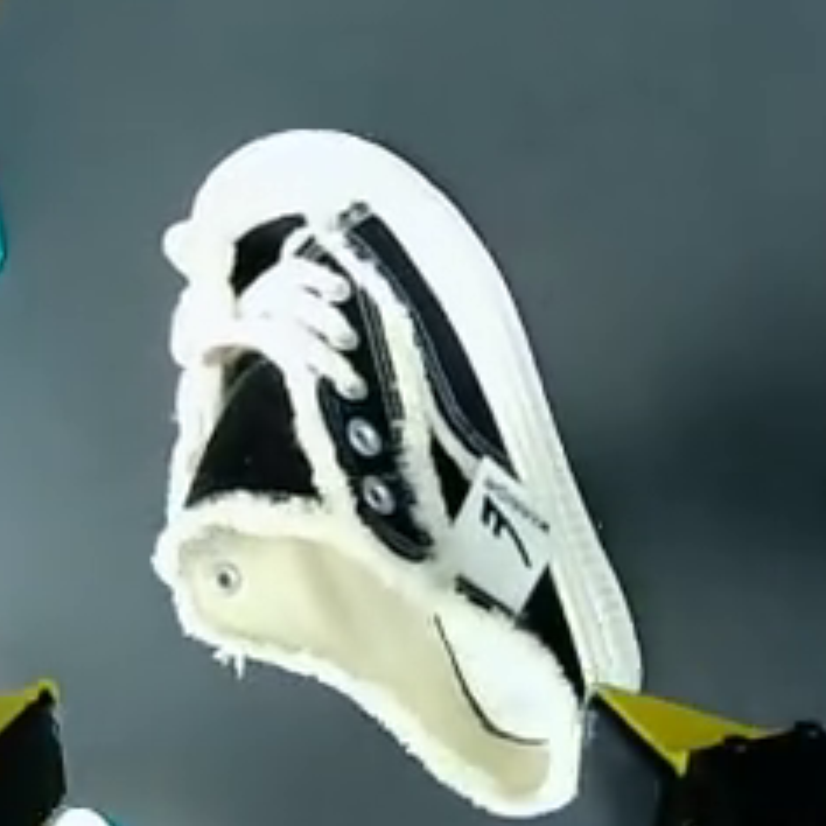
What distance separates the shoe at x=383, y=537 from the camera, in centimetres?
20 cm, roughly.

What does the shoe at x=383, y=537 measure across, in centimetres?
I'd say 14 cm.

